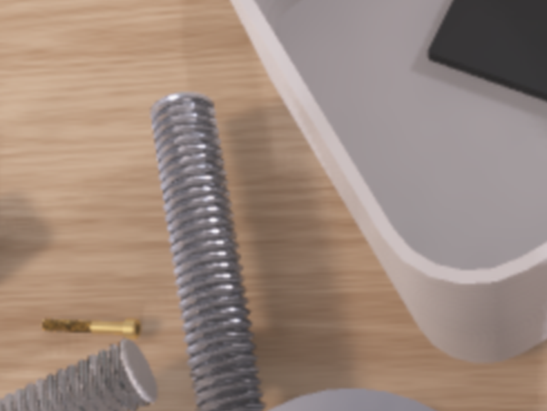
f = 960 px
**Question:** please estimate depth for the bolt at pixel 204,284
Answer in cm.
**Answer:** 26.6

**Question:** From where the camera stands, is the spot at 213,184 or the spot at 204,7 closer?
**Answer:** spot at 213,184

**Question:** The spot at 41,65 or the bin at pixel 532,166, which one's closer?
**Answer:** bin at pixel 532,166

